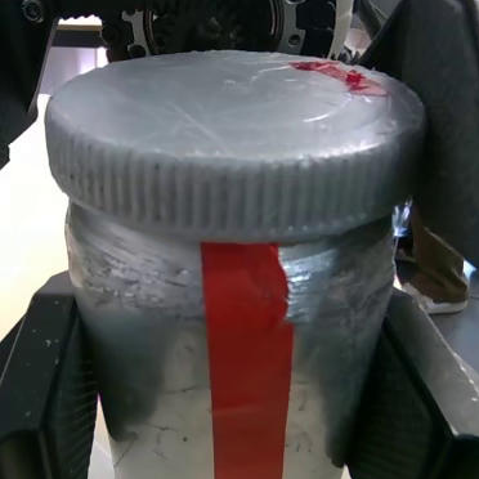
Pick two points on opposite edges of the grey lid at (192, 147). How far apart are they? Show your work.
Actual size ~ 4.4 cm
Endpoints: (48, 147), (417, 147)
Size in pixels = 417 - 48 = 369 px
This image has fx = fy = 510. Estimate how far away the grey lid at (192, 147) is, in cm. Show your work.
Depth = focal length * actual size / size in pixels = 510 * 4.4 / 369 = 6.1 cm
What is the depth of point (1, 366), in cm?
6.6
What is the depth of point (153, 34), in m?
0.11
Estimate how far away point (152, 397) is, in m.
0.07
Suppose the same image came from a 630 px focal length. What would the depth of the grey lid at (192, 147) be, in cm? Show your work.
Depth = focal length * actual size / size in pixels = 630 * 4.4 / 369 = 7.5 cm
